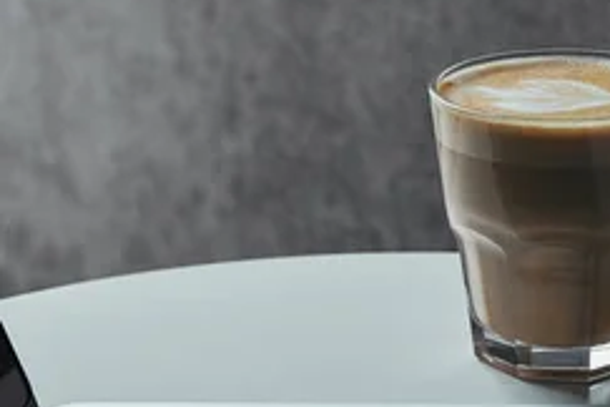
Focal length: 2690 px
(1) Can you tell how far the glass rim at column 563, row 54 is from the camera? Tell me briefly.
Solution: It's roughly 91.1cm from the lens.
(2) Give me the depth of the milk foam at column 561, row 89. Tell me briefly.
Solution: Estimated at 87.4cm.
